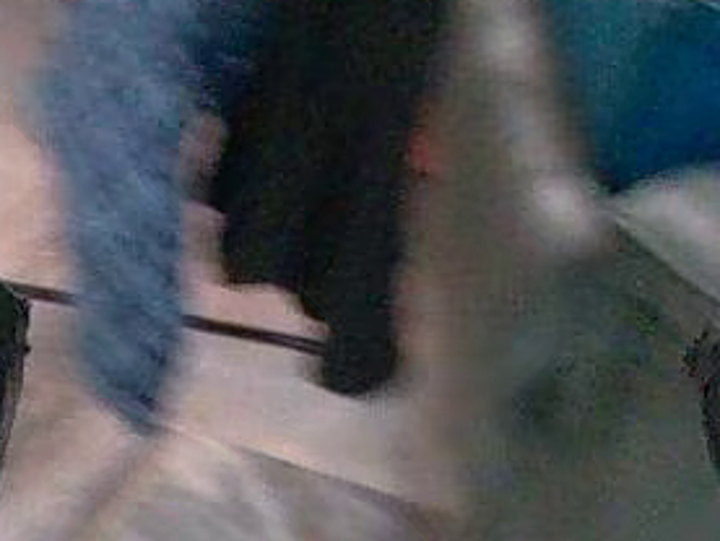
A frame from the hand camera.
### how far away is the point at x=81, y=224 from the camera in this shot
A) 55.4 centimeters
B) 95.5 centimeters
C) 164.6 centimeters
A

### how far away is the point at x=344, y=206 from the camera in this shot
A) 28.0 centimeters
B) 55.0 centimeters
B

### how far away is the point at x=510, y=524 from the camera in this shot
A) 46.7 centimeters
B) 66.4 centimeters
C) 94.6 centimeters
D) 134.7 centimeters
C

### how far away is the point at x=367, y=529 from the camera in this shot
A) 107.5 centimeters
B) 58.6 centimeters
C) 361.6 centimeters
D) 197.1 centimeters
A

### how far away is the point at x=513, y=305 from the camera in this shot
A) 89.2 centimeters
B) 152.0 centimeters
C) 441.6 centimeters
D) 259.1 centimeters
A

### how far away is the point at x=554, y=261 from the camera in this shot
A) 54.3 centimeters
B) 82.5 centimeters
B

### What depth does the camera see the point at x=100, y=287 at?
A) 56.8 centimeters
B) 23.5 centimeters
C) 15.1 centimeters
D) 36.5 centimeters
A

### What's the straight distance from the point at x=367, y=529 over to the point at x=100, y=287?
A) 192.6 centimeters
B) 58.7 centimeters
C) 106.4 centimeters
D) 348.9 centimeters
B

